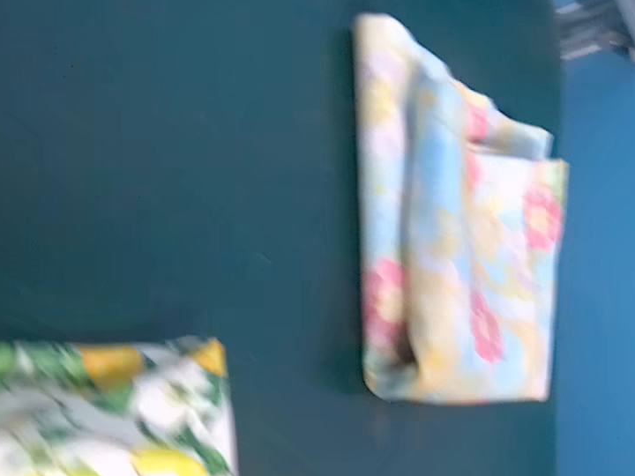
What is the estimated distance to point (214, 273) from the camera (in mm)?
237

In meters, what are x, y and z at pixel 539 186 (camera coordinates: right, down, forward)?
(0.153, -0.030, 0.422)

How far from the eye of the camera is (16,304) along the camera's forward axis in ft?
0.575

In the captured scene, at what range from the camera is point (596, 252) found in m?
0.576

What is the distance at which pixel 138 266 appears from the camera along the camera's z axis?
8.24 inches

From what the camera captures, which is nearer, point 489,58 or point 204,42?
point 204,42

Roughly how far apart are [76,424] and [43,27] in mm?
117

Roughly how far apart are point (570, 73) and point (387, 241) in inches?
15.66

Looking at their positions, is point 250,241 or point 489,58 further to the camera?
point 489,58

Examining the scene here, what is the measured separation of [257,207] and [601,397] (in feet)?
1.468

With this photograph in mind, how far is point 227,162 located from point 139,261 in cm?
5.9

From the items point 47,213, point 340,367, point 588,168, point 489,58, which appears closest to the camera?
point 47,213

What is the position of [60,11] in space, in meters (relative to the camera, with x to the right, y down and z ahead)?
(-0.081, -0.065, 0.200)

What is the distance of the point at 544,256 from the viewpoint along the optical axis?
1.400 feet

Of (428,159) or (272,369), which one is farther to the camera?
(428,159)

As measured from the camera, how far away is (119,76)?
0.702 feet

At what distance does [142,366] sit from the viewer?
0.180 metres

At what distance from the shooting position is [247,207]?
25.4 cm

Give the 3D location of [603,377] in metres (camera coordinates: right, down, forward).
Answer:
(0.274, 0.128, 0.557)

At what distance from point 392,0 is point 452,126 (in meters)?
0.085

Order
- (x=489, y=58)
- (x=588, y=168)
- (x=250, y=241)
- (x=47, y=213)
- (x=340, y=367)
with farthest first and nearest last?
(x=588, y=168) → (x=489, y=58) → (x=340, y=367) → (x=250, y=241) → (x=47, y=213)

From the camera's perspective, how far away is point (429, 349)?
300mm

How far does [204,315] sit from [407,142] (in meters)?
0.149
